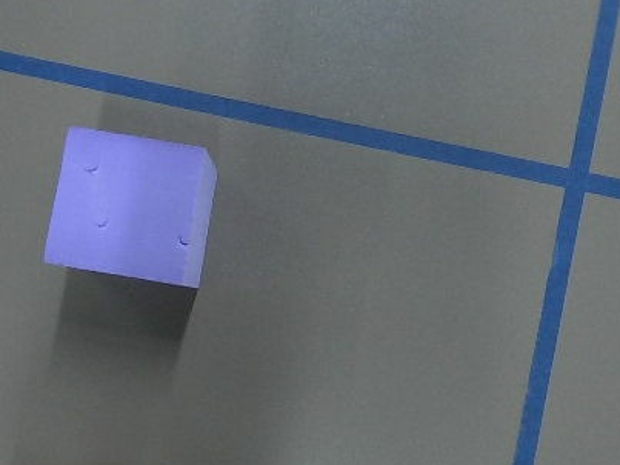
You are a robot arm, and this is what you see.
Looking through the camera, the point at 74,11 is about 36.8 cm away.
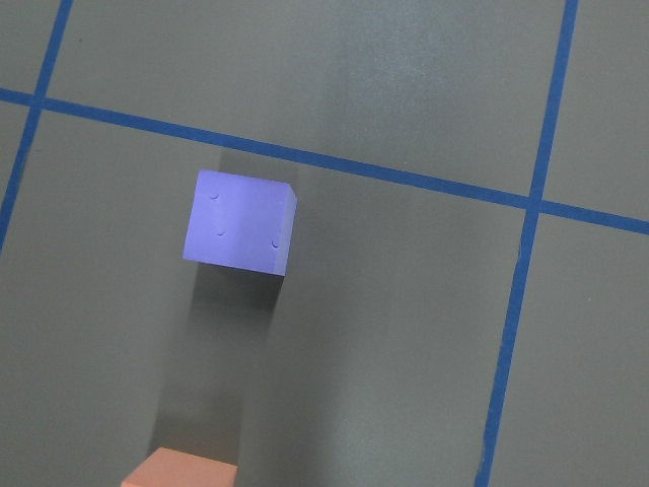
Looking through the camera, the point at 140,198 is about 36.9 cm away.
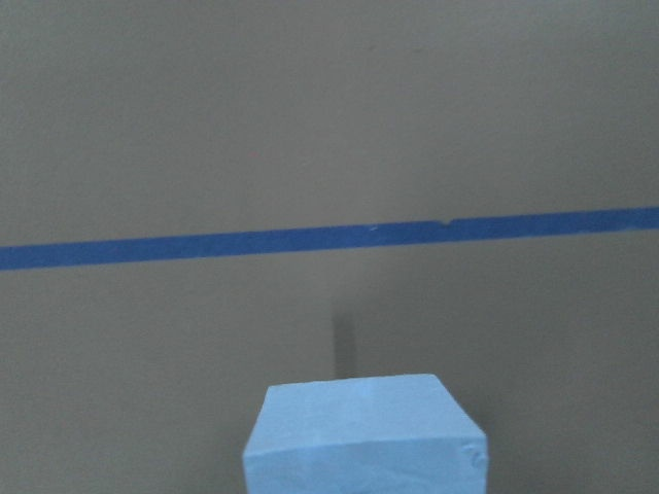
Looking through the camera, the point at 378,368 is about 19.9 cm away.
